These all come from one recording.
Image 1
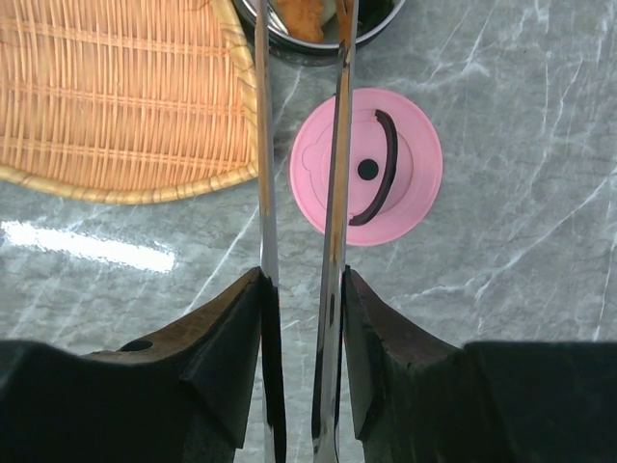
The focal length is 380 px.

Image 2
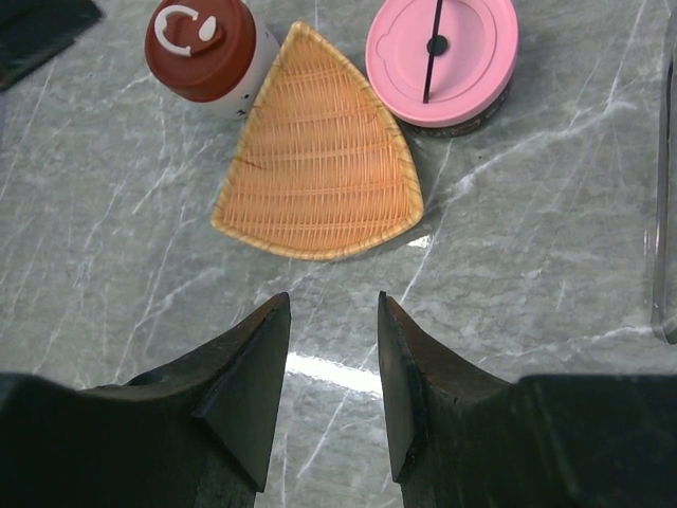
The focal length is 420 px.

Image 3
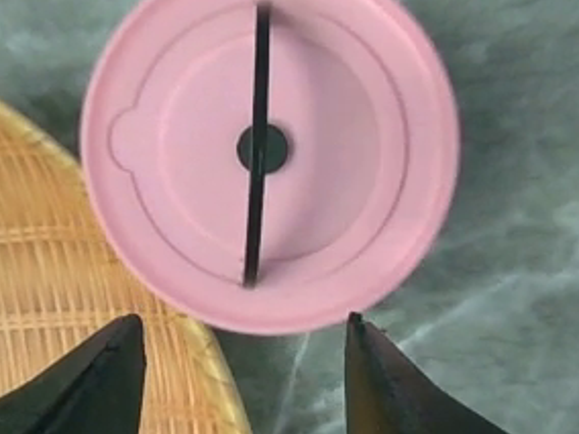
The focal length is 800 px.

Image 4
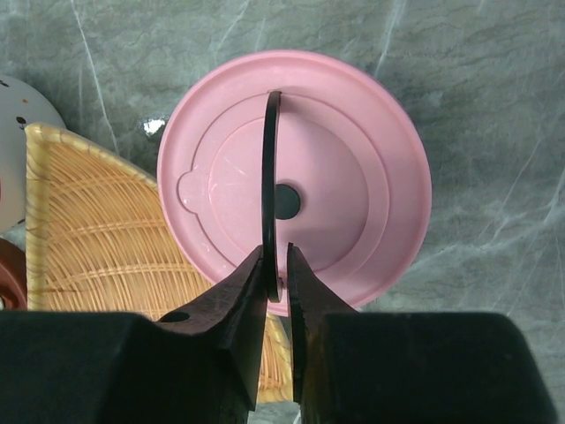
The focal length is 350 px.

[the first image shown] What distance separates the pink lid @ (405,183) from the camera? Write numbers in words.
Three hundred two millimetres

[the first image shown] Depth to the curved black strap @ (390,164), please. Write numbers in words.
Two hundred fifty-eight millimetres

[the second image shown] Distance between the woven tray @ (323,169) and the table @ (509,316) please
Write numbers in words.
Two hundred thirty-seven millimetres

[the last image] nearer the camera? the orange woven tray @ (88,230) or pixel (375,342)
Pixel (375,342)

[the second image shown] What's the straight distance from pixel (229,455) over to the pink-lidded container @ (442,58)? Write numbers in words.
Three hundred thirty-nine millimetres

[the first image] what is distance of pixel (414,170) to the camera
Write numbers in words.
Three hundred millimetres

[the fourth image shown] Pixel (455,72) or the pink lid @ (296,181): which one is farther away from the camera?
Pixel (455,72)

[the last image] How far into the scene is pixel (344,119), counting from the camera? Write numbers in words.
One hundred thirty-three millimetres

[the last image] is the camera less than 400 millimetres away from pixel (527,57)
Yep

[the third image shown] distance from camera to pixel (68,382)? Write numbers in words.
One hundred nine millimetres

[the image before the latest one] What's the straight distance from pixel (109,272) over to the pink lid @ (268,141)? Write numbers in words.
One hundred nine millimetres

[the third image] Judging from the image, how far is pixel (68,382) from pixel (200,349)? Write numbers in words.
One hundred ninety-nine millimetres

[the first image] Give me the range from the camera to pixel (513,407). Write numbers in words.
Thirty millimetres

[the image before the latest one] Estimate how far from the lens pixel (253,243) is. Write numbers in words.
Two hundred forty-one millimetres

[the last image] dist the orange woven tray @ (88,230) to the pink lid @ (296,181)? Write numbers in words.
One hundred eighty-seven millimetres

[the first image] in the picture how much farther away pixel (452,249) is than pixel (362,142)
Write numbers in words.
Forty-eight millimetres

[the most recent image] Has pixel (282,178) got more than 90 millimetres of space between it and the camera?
Yep

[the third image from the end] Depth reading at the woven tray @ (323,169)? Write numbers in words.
Four hundred forty-five millimetres

